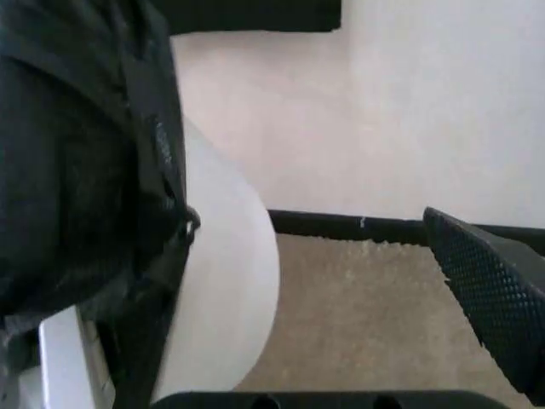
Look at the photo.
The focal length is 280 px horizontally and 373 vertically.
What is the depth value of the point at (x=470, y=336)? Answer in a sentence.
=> The camera is 45.8 cm from the point at (x=470, y=336).
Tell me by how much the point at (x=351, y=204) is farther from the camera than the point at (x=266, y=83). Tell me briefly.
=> 11.7 cm behind.
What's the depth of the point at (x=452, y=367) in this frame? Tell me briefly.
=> 43.9 cm or so.
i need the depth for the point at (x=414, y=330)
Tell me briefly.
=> About 48.1 cm from the camera.
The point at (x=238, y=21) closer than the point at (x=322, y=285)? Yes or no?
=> Yes.
